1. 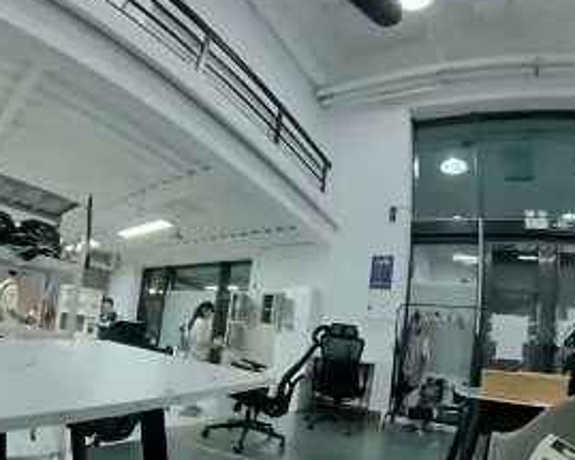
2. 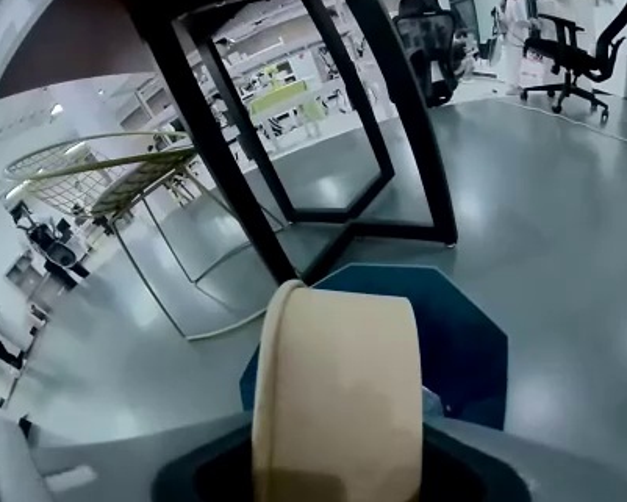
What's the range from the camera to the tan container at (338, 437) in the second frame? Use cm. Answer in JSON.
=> {"result_cm": 6}
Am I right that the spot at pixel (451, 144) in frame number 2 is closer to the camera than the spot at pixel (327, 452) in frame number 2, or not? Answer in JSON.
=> {"result": false}
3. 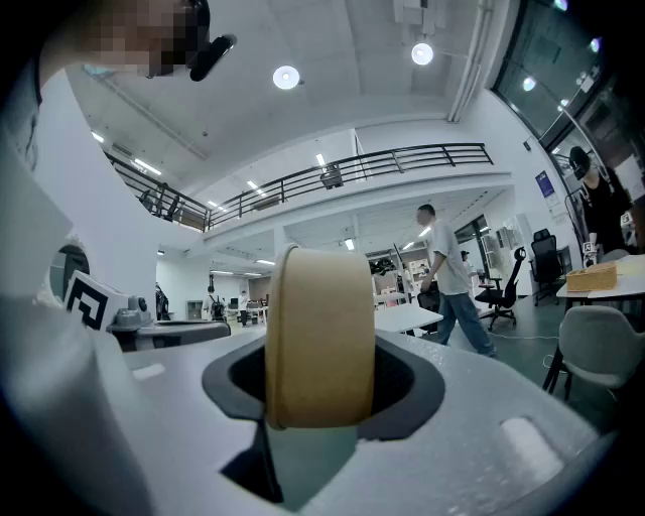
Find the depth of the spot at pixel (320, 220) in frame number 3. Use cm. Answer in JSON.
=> {"result_cm": 284}
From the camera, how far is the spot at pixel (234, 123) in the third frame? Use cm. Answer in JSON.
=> {"result_cm": 298}
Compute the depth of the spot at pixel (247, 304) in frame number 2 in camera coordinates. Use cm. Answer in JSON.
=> {"result_cm": 73}
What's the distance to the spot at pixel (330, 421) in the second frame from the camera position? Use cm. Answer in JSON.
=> {"result_cm": 6}
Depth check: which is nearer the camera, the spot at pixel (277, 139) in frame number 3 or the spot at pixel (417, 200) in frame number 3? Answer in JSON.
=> {"result": "spot at pixel (417, 200) in frame number 3"}
